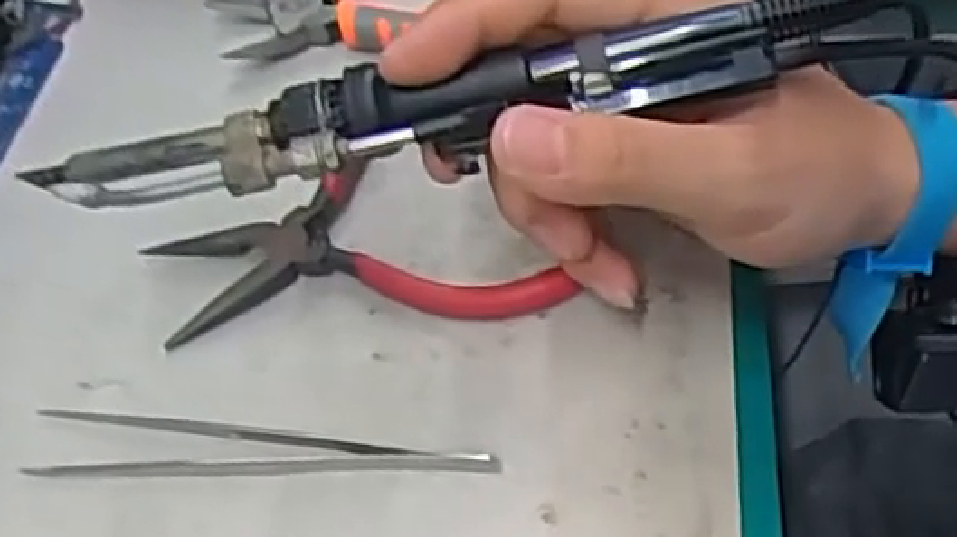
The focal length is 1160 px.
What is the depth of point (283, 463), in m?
0.32
